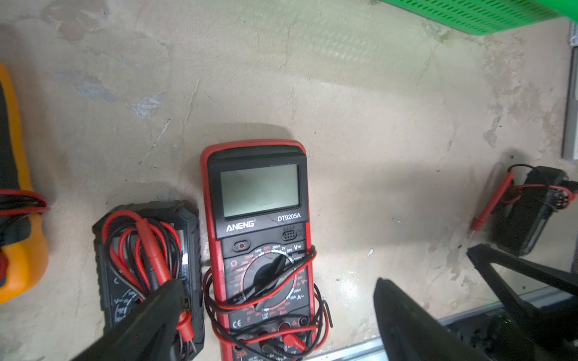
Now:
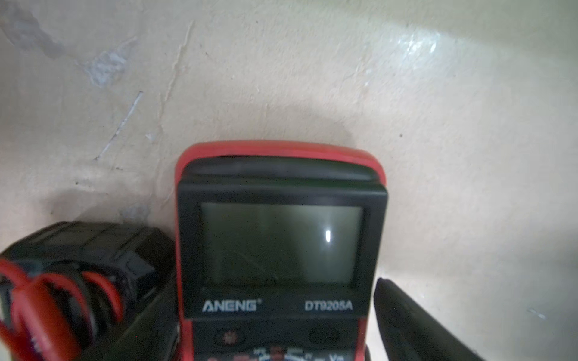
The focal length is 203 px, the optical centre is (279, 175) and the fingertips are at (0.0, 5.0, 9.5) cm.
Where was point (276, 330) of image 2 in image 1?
[265, 237]
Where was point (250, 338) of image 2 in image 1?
[252, 244]
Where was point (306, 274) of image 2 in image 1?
[276, 203]
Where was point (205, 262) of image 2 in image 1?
[225, 204]
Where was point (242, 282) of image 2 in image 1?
[244, 212]
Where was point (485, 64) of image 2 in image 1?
[347, 96]
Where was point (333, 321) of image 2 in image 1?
[292, 226]
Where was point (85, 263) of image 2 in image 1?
[156, 217]
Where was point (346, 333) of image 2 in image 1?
[300, 232]
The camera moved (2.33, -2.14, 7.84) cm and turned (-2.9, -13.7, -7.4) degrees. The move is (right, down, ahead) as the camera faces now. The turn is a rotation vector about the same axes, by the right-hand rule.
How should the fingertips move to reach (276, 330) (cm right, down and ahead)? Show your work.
Match in image 1: (265, 237)
Lens distortion: small
Without the rotation = (265, 237) rotated by (2.9, 13.7, 7.4) degrees = (306, 227)
Disparity in y = 227 − 330 = -103 px
Pixels from centre = 227 − 175 = 52 px
Depth = (focal length × move down − pixels from centre × move ahead) / disparity = (203 × (-2.14) − 52 × 7.84) / (-103) = (-434.42 − 407.68) / (-103) = -842.1 / (-103) = 8.2 cm
Right of the camera ≈ -0.1 cm
Down from the camera ≈ 5.9 cm
Offset = (right, down, depth) − fingertips = (-0.1, 5.9, 8.2) − (0.0, 5.0, 9.5) = (-0.1, 0.9, -1.3) cm
Would closing now pinch that exact spot? yes
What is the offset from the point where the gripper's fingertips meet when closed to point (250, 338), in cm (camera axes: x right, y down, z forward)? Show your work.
Match in image 1: (252, 244)
Lens distortion: small
Without the rotation = (252, 244) rotated by (2.9, 13.7, 7.4) degrees = (293, 231)
Disparity in y = 231 − 338 = -107 px
Pixels from centre = 231 − 175 = 56 px
Depth = (focal length × move down − pixels from centre × move ahead) / disparity = (203 × (-2.14) − 56 × 7.84) / (-107) = (-434.42 − 439.04) / (-107) = -873.46 / (-107) = 8.2 cm
Right of the camera ≈ -1.1 cm
Down from the camera ≈ 6.2 cm
Offset = (right, down, depth) − fingertips = (-1.1, 6.2, 8.2) − (0.0, 5.0, 9.5) = (-1.1, 1.2, -1.3) cm
Would closing now pinch that exact spot? yes
